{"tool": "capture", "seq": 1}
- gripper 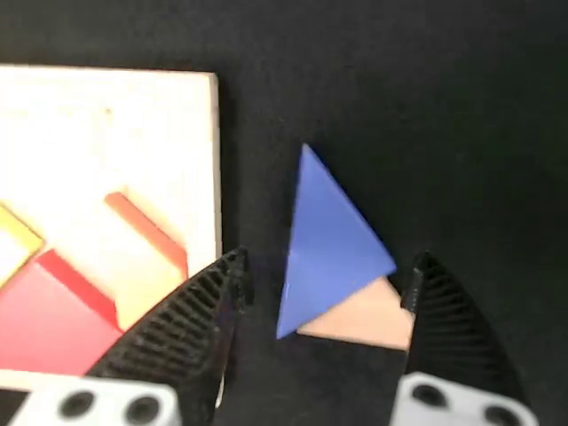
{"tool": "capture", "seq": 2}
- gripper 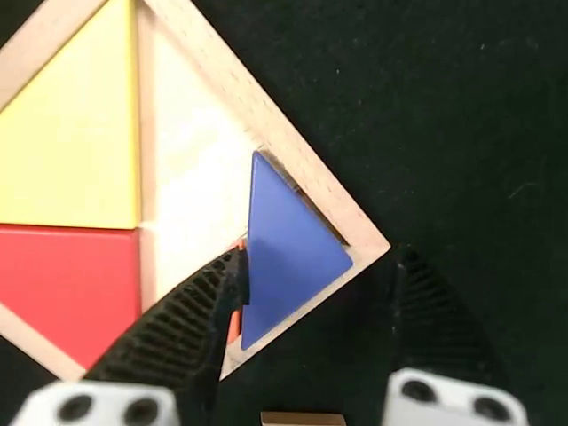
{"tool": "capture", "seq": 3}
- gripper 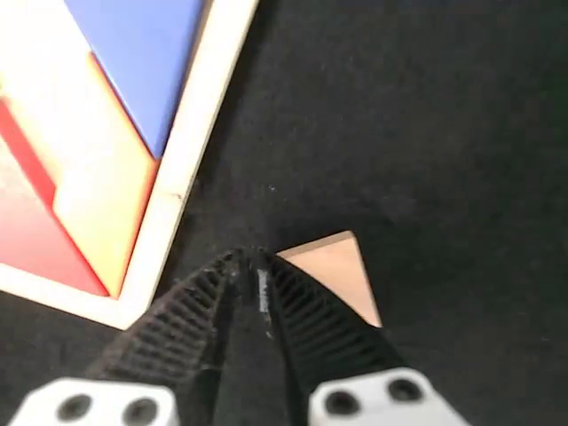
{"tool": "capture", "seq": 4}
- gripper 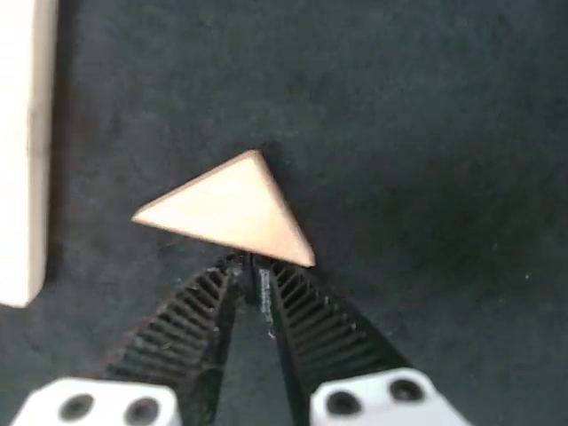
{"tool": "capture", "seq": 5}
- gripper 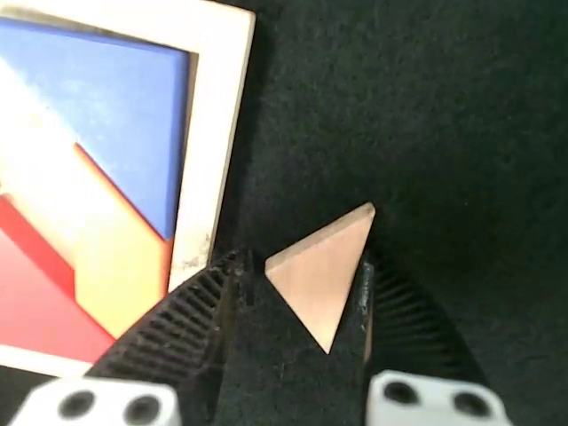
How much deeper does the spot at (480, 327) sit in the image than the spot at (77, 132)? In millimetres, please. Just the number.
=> 30
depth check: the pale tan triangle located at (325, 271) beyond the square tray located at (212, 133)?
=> Yes.
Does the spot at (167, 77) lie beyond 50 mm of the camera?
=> Yes.
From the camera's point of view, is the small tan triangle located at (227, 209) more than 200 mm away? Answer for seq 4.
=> No.
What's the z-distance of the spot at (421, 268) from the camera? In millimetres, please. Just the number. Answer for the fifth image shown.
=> 115
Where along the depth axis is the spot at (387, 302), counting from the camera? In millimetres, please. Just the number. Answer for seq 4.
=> 120
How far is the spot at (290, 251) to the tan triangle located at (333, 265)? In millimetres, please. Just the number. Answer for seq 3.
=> 14
